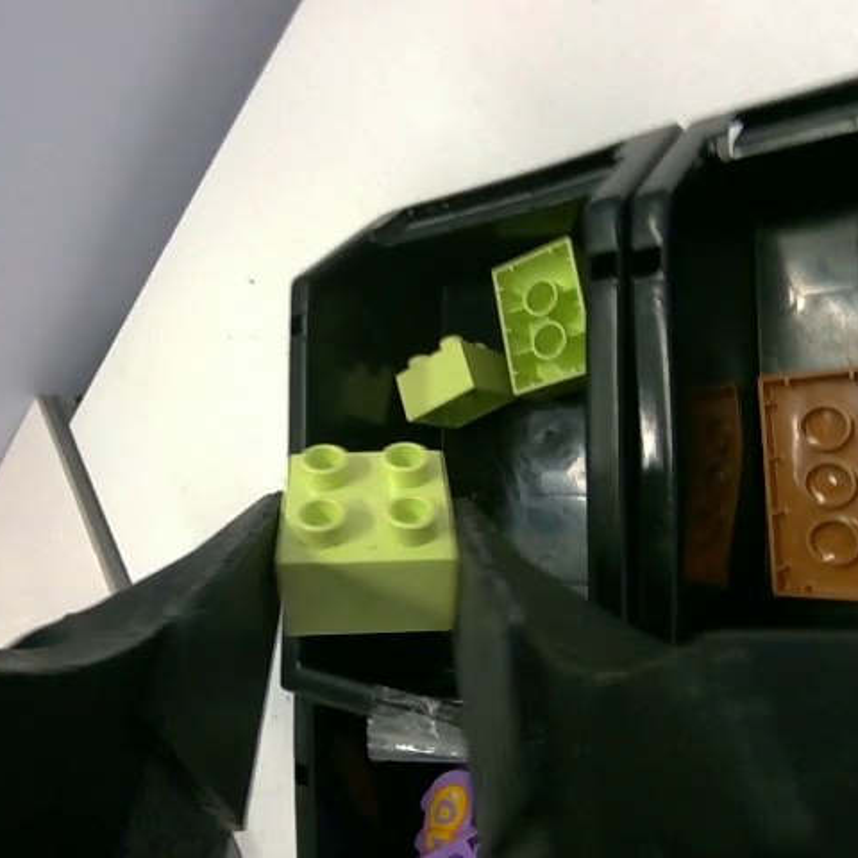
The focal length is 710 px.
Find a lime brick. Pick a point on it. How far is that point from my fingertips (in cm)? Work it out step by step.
Where the fingertips would meet: pixel (366, 512), depth ≈ 14.9 cm
Lime brick: pixel (367, 537), depth ≈ 13.1 cm
Forward = object depth - fingertip depth = 13.1 - 14.9 = -1.8 cm
Right of the fingertips ≈ 0.1 cm
Down from the fingertips ≈ 0.2 cm
Total distance = √(forward² + right² + down²) = √((-1.8)² + 0.1² + 0.2²) = 1.8 cm
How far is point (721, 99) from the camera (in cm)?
23.1
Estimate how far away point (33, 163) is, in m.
0.407
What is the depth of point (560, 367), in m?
0.236
